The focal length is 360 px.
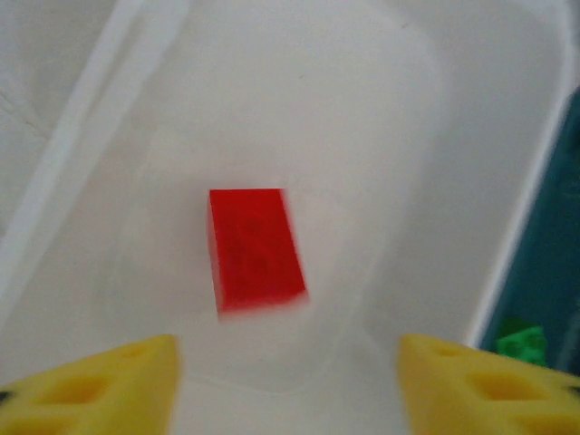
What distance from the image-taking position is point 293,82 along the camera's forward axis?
178mm

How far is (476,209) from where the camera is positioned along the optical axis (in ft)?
0.53

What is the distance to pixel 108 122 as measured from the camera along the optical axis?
0.511 feet

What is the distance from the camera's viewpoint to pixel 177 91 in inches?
6.36

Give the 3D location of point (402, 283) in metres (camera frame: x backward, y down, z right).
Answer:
(-0.182, 0.033, 0.061)

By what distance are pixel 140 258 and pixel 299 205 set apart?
0.266 ft

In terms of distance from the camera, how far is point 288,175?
0.595ft

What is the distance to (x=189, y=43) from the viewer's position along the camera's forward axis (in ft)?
0.53

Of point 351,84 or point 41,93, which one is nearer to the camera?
point 41,93

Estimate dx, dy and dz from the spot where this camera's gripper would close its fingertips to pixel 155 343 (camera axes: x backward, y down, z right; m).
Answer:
(0.011, -0.006, -0.031)

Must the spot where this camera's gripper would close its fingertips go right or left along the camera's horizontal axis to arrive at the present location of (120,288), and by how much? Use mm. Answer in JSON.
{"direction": "left", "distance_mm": 76}

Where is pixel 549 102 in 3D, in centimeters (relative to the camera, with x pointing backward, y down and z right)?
(-15.0, -4.9, 11.3)

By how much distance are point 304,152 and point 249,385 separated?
123 mm

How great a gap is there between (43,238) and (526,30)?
0.23 meters

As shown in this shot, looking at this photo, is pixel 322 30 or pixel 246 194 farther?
pixel 322 30

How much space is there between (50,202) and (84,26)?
0.08 metres

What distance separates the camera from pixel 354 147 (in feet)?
0.63

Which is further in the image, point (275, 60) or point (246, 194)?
point (275, 60)

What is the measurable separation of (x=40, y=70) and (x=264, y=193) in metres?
0.11

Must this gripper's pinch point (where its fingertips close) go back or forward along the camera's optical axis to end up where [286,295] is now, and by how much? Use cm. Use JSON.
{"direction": "forward", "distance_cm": 3.9}

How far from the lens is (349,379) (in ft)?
0.63

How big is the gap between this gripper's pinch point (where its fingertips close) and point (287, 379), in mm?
108

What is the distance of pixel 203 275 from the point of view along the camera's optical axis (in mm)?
172

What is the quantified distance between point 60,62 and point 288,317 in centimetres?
15.7

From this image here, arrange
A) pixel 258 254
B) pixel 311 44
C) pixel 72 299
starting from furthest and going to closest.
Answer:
pixel 311 44 > pixel 72 299 > pixel 258 254

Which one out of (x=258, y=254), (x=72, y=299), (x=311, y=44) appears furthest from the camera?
(x=311, y=44)

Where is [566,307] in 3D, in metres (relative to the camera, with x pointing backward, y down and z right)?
(-0.243, 0.061, 0.195)
